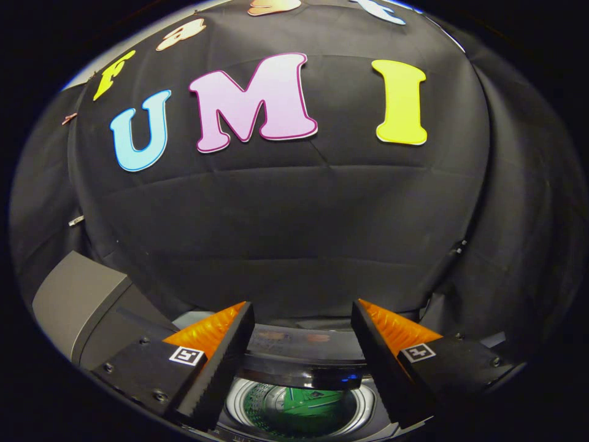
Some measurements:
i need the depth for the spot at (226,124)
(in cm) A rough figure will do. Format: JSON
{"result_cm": 49}
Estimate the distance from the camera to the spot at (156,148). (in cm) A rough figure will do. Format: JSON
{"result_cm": 54}
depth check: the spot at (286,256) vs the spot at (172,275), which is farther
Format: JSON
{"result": "spot at (172,275)"}
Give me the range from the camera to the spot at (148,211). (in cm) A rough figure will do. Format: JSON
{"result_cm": 67}
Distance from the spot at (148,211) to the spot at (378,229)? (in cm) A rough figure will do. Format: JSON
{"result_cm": 88}
